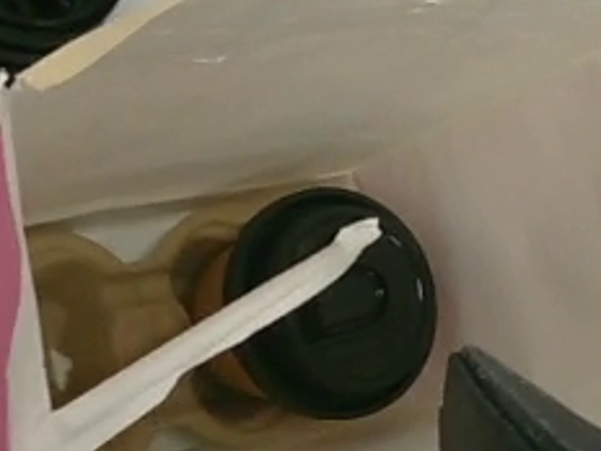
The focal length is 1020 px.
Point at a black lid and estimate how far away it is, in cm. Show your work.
Position in the image: (338, 361)
Edge pixels: (308, 189), (355, 415)
Size in the image = √((355 - 308)² + (415 - 189)²) = 231 px
True size ≈ 8.6 cm
Distance = focal length × true size / size in the image = 1020 × 8.6 / 231 = 38.0 cm
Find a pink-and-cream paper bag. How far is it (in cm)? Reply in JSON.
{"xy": [586, 143], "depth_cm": 33.1}
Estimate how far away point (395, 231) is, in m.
0.392
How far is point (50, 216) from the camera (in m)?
0.405
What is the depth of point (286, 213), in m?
0.384
